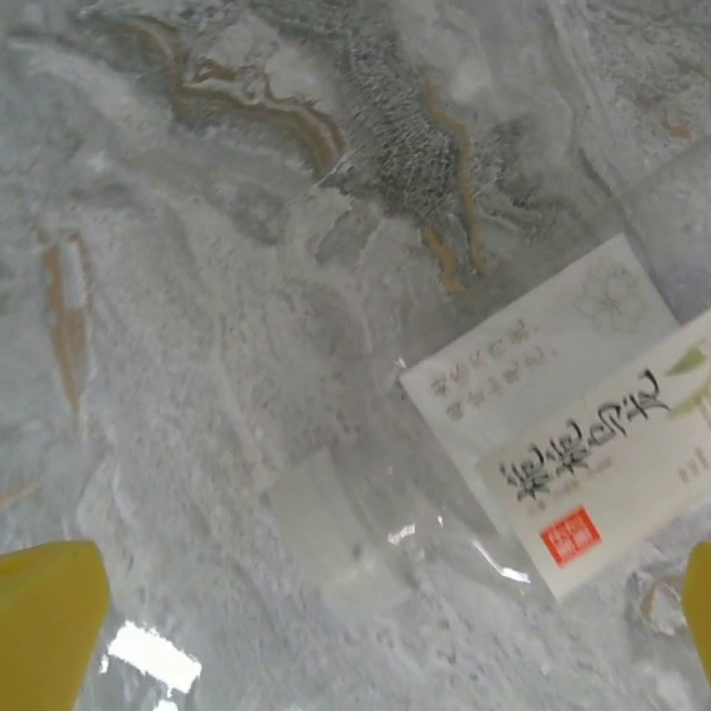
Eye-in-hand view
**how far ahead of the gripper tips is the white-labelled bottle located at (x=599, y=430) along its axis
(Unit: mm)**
Around 35 millimetres forward.

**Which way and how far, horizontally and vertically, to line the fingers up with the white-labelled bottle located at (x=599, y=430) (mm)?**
You'd go 43 millimetres to the right and 5 millimetres up.

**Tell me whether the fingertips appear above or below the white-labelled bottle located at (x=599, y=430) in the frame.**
The fingertips appear below the white-labelled bottle located at (x=599, y=430) in the frame.

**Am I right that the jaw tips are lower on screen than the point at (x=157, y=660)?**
No.

